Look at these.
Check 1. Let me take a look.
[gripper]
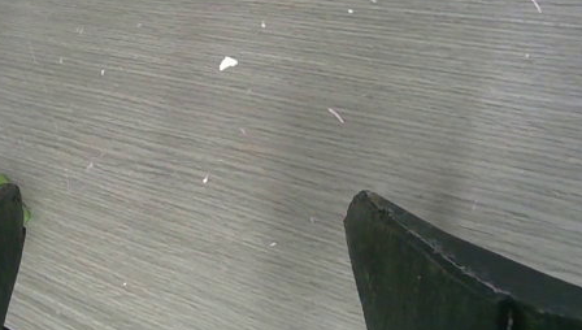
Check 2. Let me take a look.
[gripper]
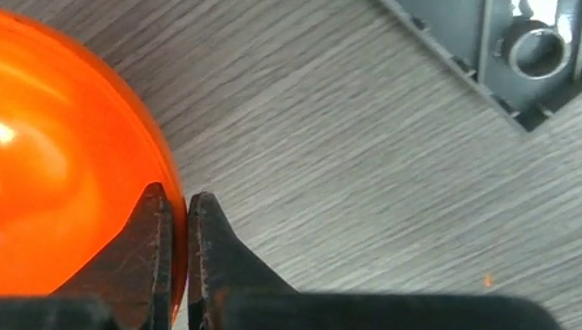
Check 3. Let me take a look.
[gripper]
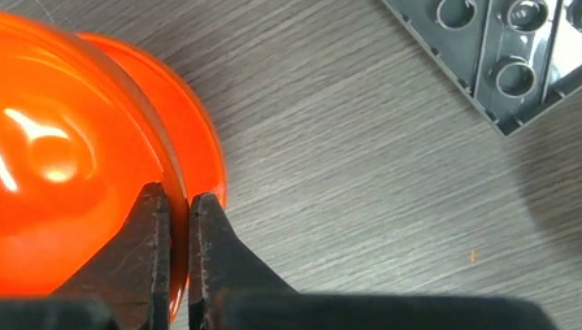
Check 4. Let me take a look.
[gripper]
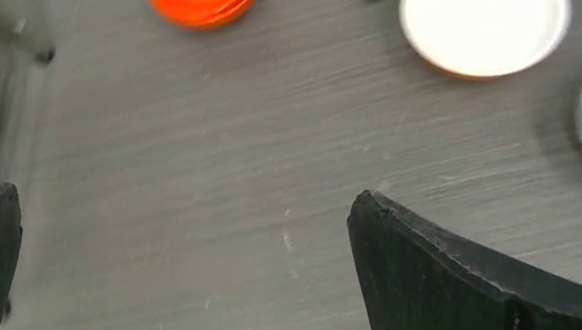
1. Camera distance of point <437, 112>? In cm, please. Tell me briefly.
Somewhere near 50.2 cm.
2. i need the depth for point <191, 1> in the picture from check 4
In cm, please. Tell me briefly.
51.1 cm or so.
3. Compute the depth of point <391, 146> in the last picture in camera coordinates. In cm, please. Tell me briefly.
About 49.8 cm from the camera.
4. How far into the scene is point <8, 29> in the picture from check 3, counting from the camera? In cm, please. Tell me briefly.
Estimated at 11.3 cm.
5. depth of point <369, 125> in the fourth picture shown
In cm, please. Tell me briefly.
I'd say 50.4 cm.
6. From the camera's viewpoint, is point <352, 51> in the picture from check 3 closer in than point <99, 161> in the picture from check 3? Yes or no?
No
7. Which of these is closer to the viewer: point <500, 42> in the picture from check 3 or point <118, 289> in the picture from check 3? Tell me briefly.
Point <118, 289> in the picture from check 3 is in front.
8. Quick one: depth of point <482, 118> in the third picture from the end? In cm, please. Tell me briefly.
17.6 cm.
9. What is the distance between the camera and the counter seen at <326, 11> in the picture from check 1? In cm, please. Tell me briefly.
28.0 cm.
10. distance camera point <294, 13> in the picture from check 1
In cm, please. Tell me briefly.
Looks like 28.5 cm.
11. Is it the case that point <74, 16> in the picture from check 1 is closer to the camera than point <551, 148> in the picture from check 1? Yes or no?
No
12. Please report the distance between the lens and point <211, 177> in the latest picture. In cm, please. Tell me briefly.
50.5 cm, roughly.
